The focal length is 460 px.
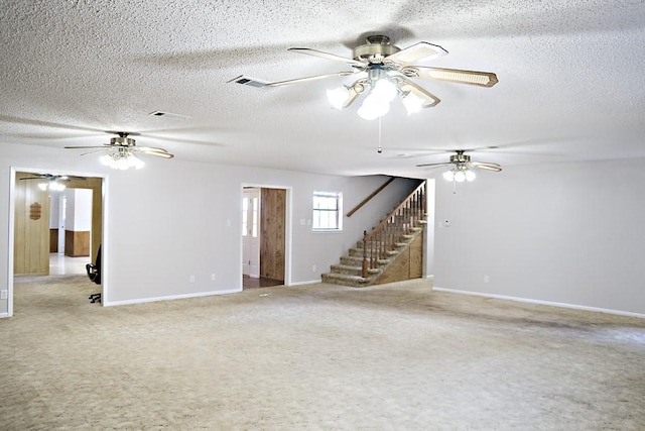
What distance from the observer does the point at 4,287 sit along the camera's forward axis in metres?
5.93

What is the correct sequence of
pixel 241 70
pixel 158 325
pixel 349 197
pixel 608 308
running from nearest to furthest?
pixel 241 70, pixel 158 325, pixel 608 308, pixel 349 197

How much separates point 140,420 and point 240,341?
1939 mm

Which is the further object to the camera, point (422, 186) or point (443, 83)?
point (422, 186)

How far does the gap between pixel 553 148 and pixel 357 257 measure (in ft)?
16.3

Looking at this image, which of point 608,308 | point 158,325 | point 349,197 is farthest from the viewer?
point 349,197

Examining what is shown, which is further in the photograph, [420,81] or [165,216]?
[165,216]

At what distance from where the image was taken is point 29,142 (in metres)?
5.87

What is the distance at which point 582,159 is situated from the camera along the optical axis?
22.5ft

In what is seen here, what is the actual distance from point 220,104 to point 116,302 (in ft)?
14.1

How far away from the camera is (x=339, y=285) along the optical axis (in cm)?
916

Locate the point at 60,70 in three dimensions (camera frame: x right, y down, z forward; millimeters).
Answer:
(-1682, -933, 2957)

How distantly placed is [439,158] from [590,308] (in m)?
3.16

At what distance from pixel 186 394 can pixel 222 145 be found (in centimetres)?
335

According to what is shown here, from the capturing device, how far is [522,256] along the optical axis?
765 cm

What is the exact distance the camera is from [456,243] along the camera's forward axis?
8.48 metres

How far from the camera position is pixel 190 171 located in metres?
7.61

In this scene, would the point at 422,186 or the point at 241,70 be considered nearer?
the point at 241,70

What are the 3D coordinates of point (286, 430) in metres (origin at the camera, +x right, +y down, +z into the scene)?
(-0.23, 1.35, 2.90)

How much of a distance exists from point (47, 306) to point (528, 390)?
20.8 feet

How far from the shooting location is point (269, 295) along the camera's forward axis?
785 centimetres

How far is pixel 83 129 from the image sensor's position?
195 inches

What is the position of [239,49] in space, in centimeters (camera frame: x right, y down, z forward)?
(-47, -93, 258)
